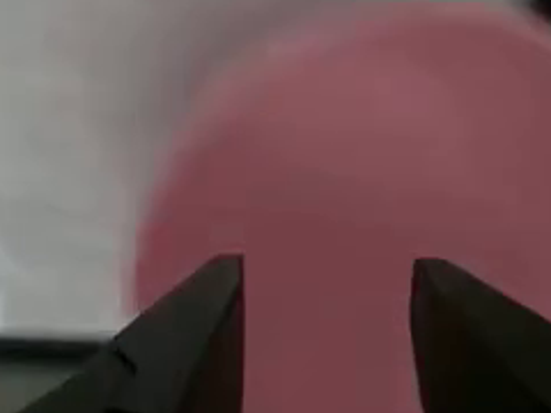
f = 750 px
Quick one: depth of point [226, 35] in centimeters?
24.5 cm
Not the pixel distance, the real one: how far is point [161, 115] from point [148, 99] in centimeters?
0.7 cm
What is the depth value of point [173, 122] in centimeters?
25.5 cm
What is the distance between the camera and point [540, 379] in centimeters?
7.0 cm
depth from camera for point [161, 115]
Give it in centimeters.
25.2 cm
